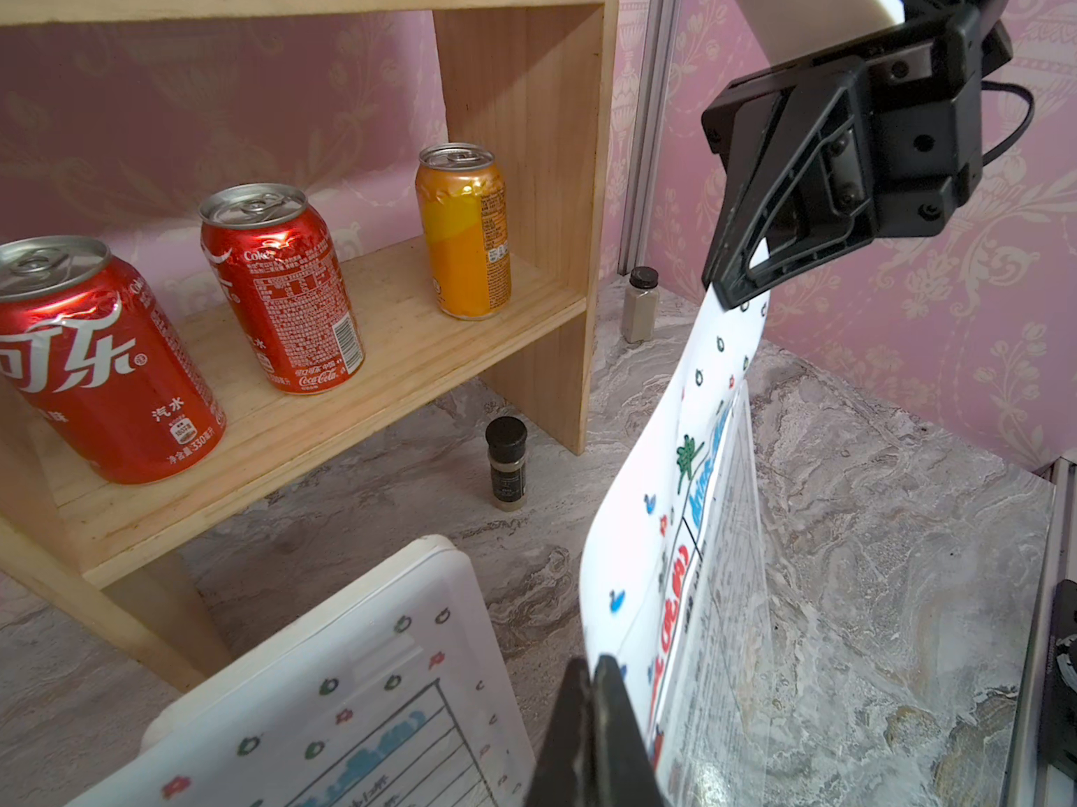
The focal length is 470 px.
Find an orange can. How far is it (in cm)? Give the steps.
Position in the image: (460, 184)
Endpoints: (425, 238), (506, 223)
Size in pixels = √((506 - 425)² + (238 - 223)²) = 82 px
Actual size ≈ 6.1 cm
Depth = focal length × actual size / size in pixels = 470 × 6.1 / 82 = 35.0 cm
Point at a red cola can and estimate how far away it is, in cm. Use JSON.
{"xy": [269, 251], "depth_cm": 25.7}
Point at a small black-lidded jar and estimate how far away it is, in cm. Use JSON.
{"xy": [507, 431], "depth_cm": 47.0}
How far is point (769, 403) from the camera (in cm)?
68.5
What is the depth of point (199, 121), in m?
0.376
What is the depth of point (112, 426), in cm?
23.6
